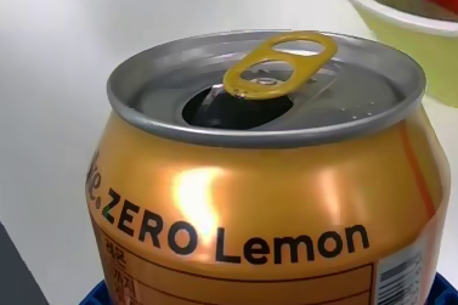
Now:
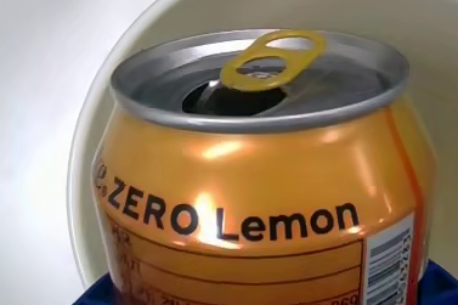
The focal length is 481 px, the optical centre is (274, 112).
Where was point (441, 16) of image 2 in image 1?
out of view
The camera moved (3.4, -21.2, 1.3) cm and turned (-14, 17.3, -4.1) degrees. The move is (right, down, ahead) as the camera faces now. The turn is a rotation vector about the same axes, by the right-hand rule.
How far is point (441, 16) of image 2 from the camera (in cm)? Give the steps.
Match in image 1: out of view, so can't triangulate
Depth ≈ 20.3 cm
